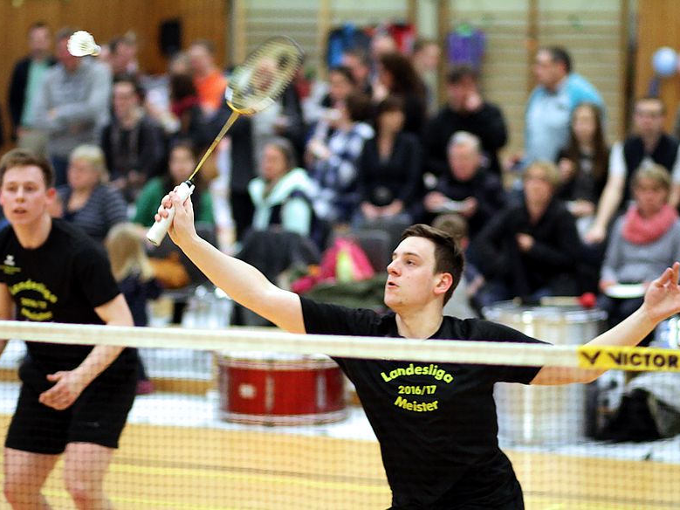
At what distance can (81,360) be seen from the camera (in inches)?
257

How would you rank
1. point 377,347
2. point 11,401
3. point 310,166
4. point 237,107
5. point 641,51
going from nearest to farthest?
point 377,347 < point 237,107 < point 11,401 < point 310,166 < point 641,51

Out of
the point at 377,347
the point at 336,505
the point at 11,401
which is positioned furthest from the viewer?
the point at 11,401

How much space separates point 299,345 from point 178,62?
1208 cm

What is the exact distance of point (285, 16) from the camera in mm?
20419

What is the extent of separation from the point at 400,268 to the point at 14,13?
1507cm

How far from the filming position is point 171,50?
20.1m

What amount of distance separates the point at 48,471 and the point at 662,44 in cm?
1341

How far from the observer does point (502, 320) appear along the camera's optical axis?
9.69m

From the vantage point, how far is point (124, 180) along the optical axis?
44.1 feet

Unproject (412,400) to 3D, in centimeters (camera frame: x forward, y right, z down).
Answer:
(495, 29, 59)

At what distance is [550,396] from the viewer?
946 cm

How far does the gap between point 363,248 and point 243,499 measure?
147 inches

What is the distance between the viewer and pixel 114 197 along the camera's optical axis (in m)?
11.5

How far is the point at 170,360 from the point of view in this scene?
11324 mm

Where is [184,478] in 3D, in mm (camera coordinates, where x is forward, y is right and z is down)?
(8661, -1098, 1582)

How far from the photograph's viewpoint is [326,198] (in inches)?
499

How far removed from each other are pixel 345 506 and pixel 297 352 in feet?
10.8

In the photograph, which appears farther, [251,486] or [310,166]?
[310,166]

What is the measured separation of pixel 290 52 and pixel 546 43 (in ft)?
44.1

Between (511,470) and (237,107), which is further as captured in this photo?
(237,107)

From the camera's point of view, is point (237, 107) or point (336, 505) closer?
point (237, 107)

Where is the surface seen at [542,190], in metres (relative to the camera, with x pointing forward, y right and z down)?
(10.46, 1.73, -0.55)
